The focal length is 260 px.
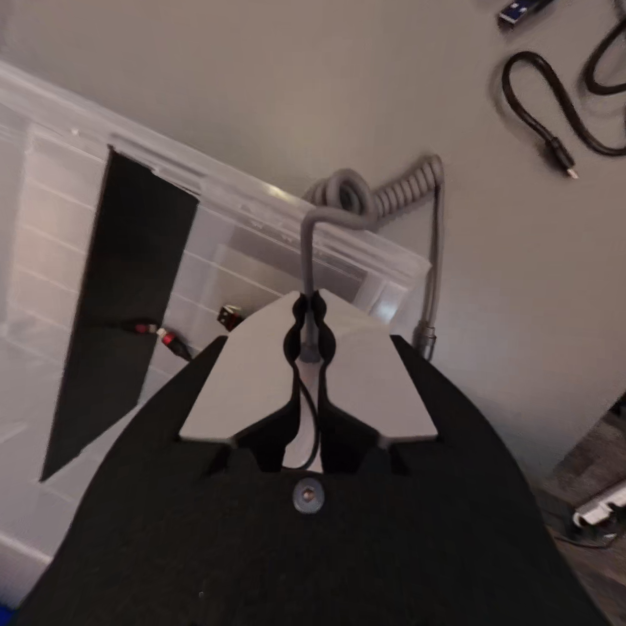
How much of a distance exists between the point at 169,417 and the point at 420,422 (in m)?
0.06

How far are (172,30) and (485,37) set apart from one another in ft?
0.62

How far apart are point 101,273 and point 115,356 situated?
66mm

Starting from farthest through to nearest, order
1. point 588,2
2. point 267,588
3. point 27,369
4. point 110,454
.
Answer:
point 27,369
point 588,2
point 110,454
point 267,588

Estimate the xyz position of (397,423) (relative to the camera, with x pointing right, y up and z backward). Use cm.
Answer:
(2.1, -2.8, -6.6)

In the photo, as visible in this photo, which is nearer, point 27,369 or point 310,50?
point 310,50

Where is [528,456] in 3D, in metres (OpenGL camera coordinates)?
(0.166, -0.111, -0.202)

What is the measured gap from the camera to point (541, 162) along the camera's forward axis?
0.16m

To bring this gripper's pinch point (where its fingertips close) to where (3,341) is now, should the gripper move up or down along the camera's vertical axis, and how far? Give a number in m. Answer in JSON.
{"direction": "down", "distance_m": 0.035}

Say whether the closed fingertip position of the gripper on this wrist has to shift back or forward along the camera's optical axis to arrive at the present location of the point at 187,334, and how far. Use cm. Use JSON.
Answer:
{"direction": "forward", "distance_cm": 6.8}

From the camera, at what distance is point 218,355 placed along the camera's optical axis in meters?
0.09

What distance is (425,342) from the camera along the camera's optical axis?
0.619 ft

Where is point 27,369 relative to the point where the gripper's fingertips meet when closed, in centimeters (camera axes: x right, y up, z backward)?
(-23.4, -5.7, -7.4)

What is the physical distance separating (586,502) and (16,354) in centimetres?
159.8

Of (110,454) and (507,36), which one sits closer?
(110,454)

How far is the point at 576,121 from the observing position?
0.15m

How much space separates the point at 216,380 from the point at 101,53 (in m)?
0.24

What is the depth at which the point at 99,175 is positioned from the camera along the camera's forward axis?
19.1 cm

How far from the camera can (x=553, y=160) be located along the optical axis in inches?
6.30

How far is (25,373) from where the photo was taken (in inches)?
8.38

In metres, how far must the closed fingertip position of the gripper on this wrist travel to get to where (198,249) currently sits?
0.10

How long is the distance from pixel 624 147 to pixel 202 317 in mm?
291

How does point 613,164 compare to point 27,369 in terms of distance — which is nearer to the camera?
point 613,164

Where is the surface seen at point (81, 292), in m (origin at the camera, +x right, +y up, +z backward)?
(-0.115, 0.010, -0.130)

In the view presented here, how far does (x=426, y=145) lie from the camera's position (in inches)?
6.53

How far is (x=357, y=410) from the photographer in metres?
0.07

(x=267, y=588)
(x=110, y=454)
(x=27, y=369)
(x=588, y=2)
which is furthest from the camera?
(x=27, y=369)
